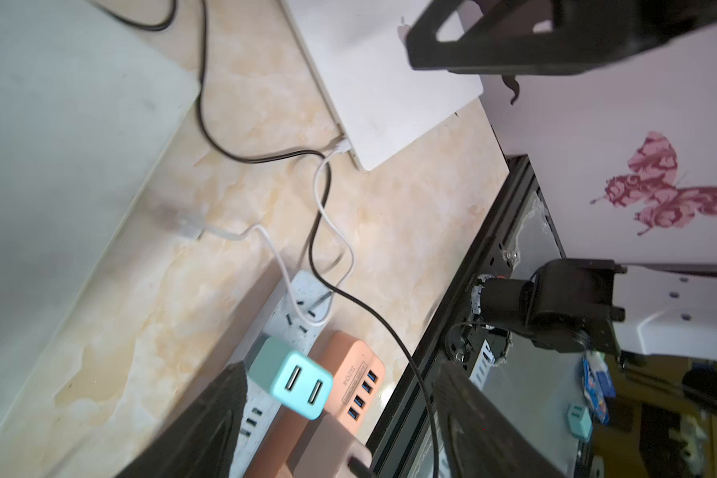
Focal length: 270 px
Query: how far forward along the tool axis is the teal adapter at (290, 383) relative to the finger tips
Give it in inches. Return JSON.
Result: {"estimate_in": 1.5}
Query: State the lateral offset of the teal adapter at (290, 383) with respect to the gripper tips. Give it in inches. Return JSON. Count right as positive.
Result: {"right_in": -1.0}
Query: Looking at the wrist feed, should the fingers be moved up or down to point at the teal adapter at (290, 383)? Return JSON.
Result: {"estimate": "down"}
